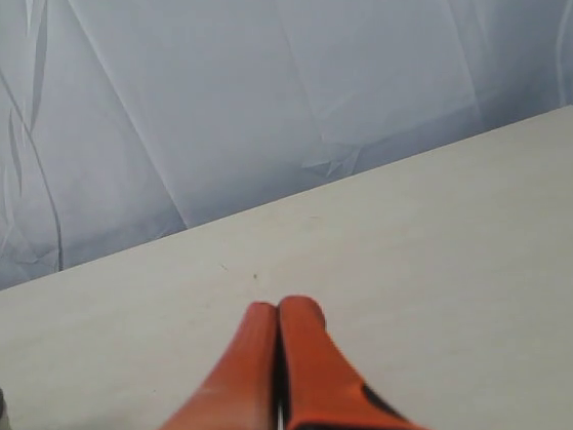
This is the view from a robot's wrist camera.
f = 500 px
What's the distance from my viewpoint to the surface at (514, 301), in centimeters?

about 41.0 cm

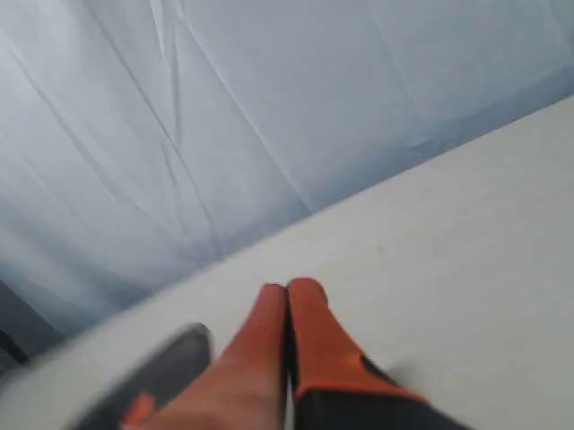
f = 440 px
What's the distance from my viewpoint to the surface at (157, 113), in centimeters?

about 75.4 cm

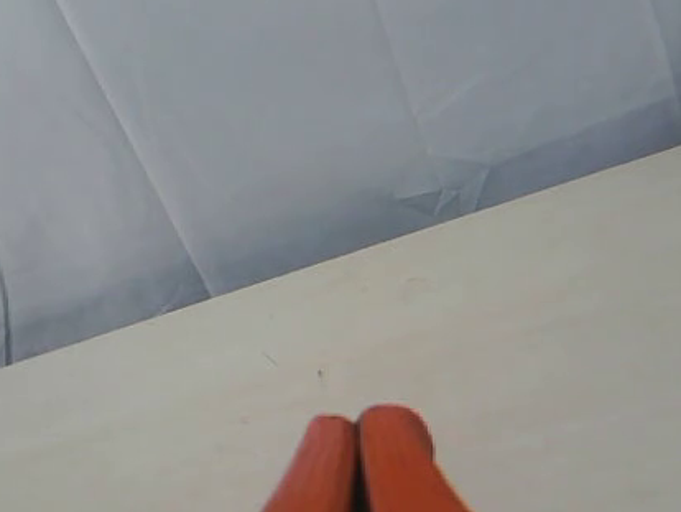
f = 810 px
What's the distance from my viewpoint to the surface at (426, 348), in centimeters?

about 54.5 cm

